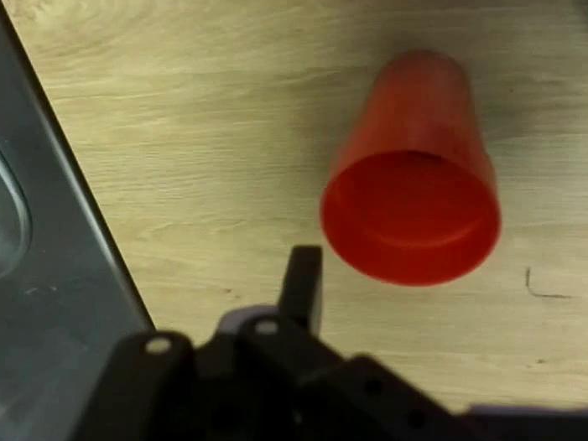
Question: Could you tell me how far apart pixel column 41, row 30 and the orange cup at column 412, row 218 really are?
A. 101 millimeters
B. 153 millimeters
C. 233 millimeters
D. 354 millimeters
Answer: C

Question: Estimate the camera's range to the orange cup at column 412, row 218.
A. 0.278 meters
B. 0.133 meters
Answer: A

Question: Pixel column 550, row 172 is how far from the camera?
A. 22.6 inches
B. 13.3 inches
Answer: B

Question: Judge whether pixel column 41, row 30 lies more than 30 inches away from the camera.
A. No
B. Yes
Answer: A

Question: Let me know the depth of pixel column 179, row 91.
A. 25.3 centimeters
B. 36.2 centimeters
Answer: B

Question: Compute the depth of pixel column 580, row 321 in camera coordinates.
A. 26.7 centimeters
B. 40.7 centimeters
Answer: B

